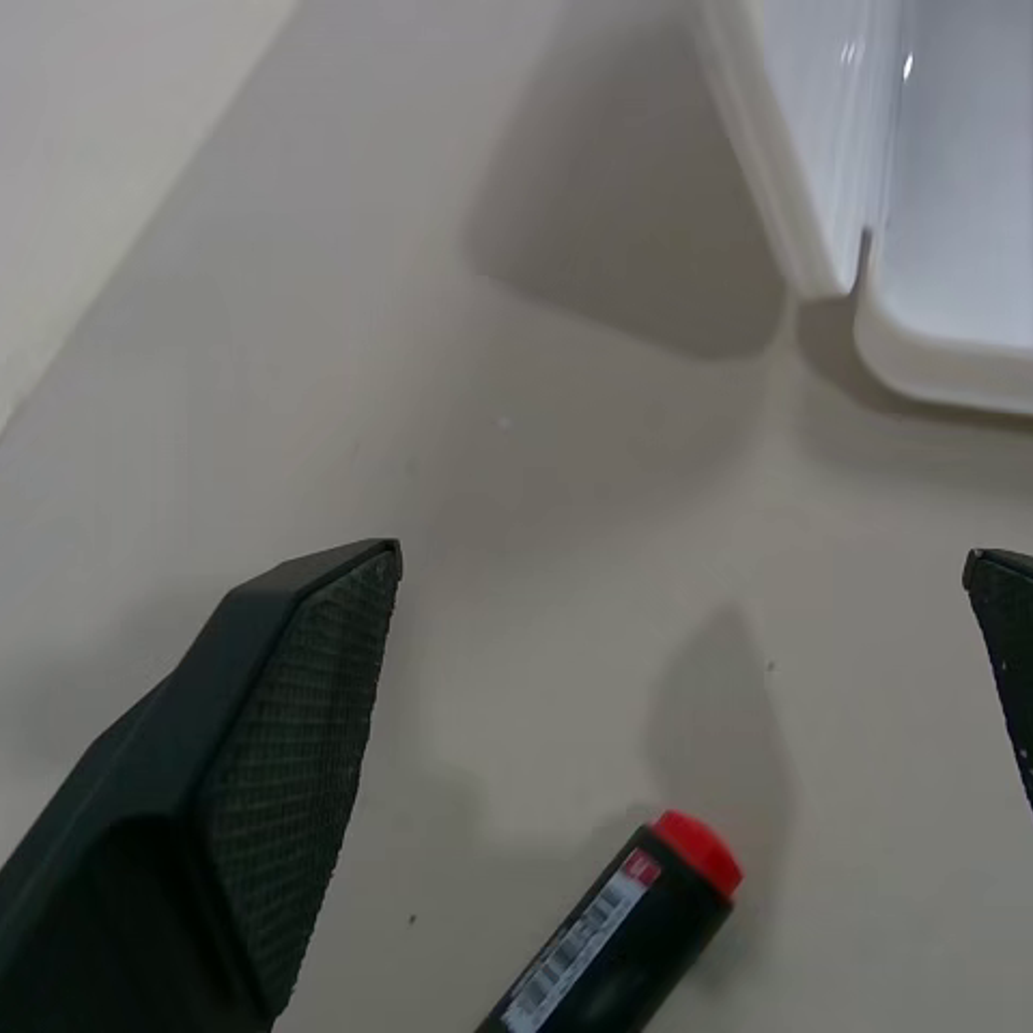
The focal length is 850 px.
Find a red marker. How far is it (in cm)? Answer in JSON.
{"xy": [623, 950], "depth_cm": 12.7}
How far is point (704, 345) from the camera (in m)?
0.204
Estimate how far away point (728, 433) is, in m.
0.191
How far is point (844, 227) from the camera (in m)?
0.158
